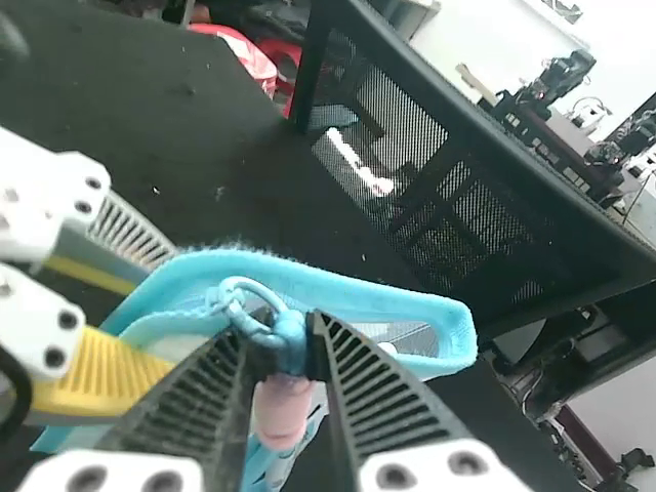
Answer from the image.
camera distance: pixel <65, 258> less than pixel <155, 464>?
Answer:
No.
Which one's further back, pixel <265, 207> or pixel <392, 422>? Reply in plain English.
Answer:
The more distant is pixel <265, 207>.
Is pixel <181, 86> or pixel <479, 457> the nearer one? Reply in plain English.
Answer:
Pixel <479, 457> is nearer.
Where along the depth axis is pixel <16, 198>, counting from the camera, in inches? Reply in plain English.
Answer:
5.4 inches, roughly.
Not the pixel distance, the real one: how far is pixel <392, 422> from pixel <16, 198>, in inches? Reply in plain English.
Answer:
4.8 inches
